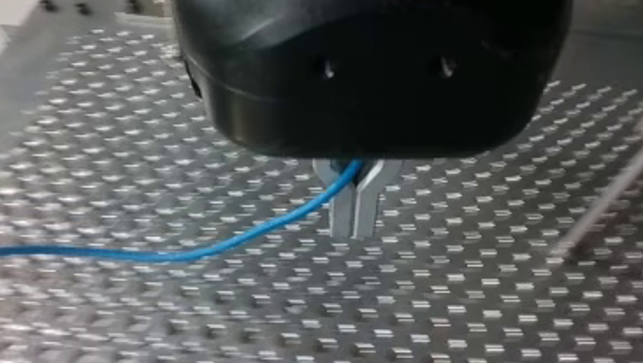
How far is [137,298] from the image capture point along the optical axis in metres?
0.29

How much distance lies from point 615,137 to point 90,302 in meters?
0.37

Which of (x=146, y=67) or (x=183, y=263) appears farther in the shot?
(x=146, y=67)

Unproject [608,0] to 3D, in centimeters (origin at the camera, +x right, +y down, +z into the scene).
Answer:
(26.0, -16.4, 49.5)

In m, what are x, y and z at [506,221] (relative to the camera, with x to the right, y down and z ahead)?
(0.117, 0.026, 0.340)

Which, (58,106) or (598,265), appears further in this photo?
(58,106)

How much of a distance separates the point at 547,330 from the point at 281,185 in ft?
0.58

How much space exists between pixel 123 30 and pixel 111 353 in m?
0.27

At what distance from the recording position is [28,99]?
37.8 cm

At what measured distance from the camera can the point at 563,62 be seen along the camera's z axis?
438 millimetres

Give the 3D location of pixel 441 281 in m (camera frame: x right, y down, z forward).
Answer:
(0.070, 0.058, 0.312)

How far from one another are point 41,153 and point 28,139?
0.02 m

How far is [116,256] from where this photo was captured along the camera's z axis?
0.30m

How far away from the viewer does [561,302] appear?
30.9 cm

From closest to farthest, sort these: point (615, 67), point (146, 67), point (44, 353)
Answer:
point (44, 353) < point (146, 67) < point (615, 67)

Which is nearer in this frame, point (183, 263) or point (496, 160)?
point (183, 263)

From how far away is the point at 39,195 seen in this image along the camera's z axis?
329 millimetres

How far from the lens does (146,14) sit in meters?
0.44

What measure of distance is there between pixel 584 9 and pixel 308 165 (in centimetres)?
30.8

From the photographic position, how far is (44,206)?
12.76 inches

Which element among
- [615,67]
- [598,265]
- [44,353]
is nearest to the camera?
[44,353]

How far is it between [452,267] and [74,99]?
0.29 metres

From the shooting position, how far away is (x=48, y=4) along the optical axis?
440 millimetres
